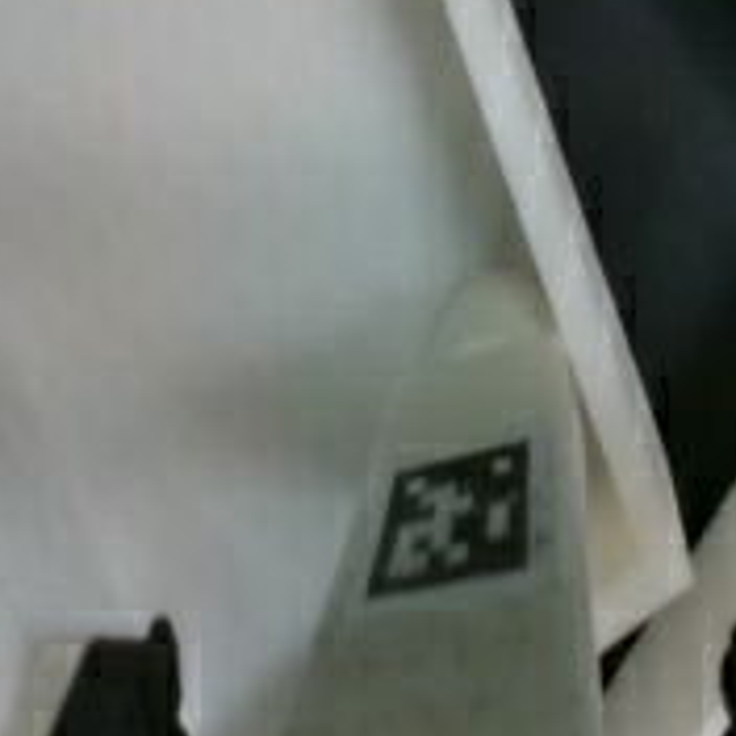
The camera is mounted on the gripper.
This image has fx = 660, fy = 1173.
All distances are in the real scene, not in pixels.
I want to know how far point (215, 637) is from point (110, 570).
2.5 cm
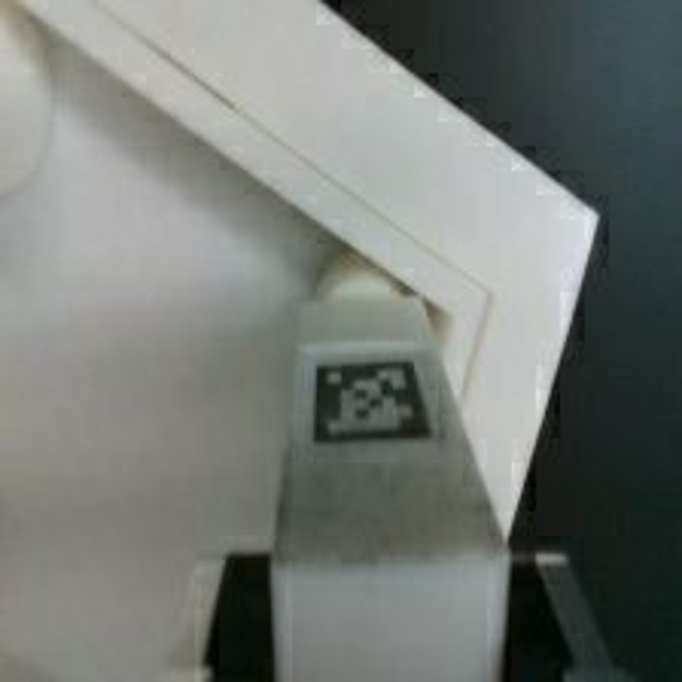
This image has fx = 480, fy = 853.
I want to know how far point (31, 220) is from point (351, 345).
11.0 cm
